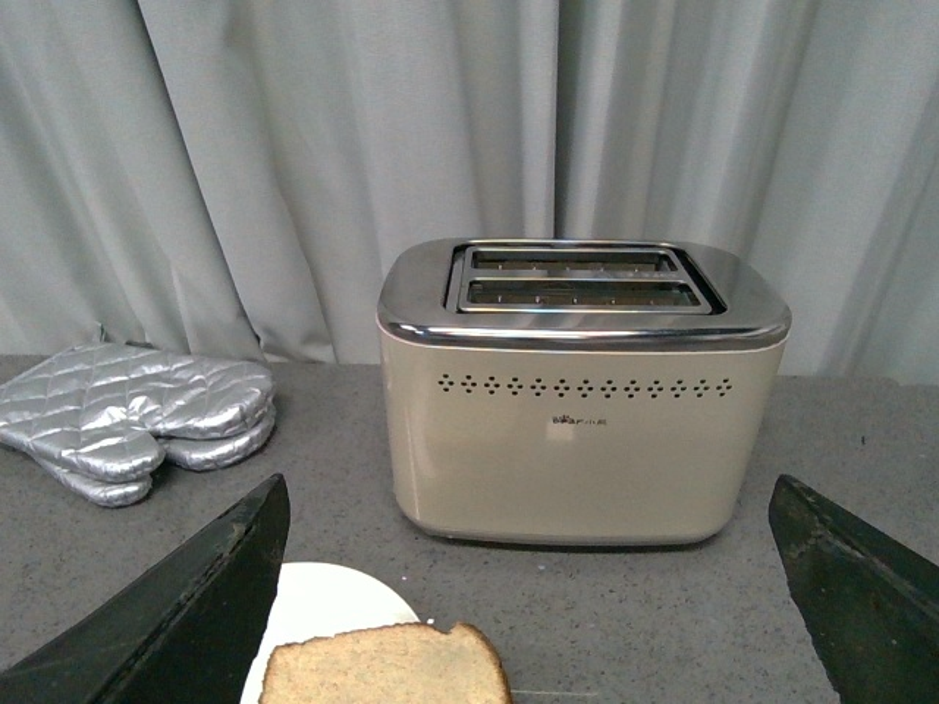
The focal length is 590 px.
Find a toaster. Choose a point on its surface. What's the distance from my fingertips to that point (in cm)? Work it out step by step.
Where the fingertips would meet: at (515, 490), depth: about 10.0 cm
Toaster: at (578, 398), depth: about 33.9 cm
Ahead = object depth - fingertip depth = 33.9 - 10.0 = 23.9 cm
Right of the fingertips: about 5.5 cm
Down from the fingertips: about 0.0 cm
Straight-line distance = sqrt(ahead^2 + right^2 + down^2) = sqrt(23.9^2 + 5.5^2 + 0.0^2) = 24.5 cm
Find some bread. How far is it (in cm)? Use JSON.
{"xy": [385, 668], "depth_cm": 31.3}
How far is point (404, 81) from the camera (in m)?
0.47
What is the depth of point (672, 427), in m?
0.35
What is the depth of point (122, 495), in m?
0.45
